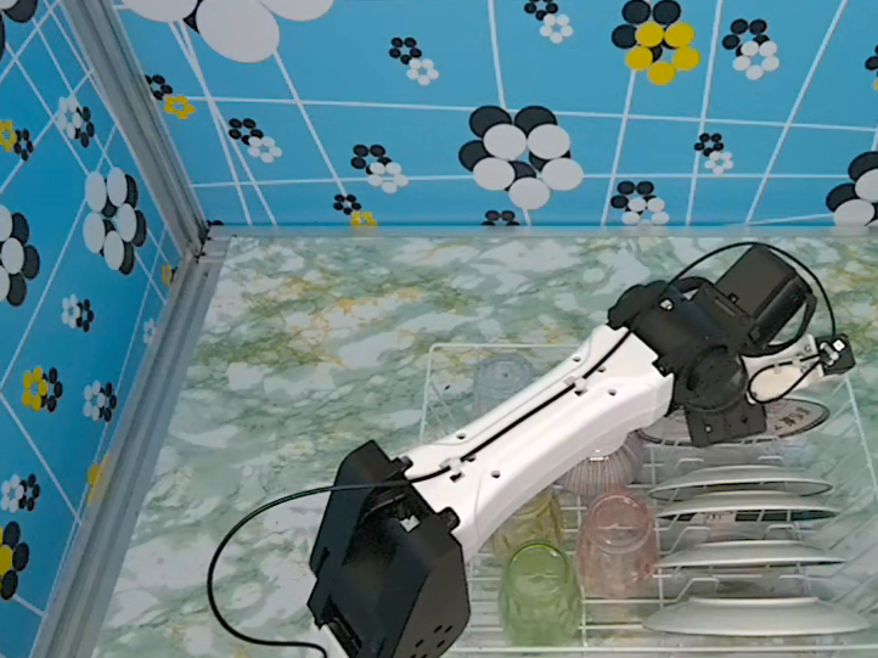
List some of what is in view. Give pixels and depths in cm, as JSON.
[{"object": "green drinking glass", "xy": [536, 612], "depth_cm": 79.5}, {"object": "pink drinking glass", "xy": [607, 551], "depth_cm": 82.2}]
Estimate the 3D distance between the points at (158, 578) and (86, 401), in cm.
23.8
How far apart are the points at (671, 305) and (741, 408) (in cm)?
18.3
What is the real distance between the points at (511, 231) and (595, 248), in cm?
13.1
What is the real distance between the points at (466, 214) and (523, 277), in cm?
14.1
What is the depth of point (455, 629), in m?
0.56
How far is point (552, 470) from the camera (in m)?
0.56
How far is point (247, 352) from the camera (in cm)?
110.2
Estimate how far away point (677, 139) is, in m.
1.15
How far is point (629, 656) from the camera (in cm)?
86.7
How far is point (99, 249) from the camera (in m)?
1.04
